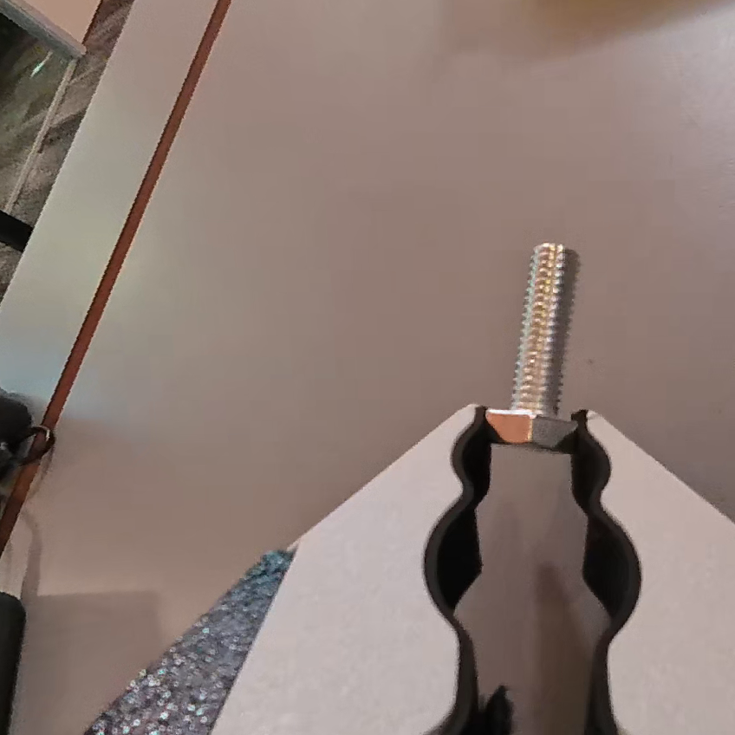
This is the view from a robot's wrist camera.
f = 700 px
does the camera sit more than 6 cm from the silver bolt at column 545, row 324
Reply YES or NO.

YES

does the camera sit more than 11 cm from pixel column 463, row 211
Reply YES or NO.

YES

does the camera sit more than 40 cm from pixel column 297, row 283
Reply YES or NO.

NO

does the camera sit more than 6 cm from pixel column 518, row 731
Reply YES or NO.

YES

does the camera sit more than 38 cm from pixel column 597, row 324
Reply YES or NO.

NO

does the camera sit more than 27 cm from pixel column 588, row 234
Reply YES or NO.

NO

